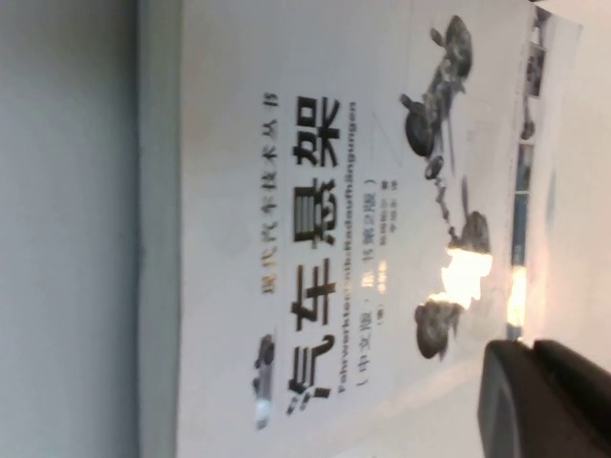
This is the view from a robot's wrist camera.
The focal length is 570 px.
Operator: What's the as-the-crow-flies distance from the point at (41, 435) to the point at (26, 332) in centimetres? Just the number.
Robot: 2.7
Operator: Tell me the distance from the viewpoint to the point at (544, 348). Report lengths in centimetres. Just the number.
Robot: 10.7
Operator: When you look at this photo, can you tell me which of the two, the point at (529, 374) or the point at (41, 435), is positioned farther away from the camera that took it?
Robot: point at (41, 435)
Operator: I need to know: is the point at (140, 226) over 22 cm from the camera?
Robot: No
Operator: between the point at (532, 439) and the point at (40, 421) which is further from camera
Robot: point at (40, 421)
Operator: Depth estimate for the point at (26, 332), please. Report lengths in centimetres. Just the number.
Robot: 14.5
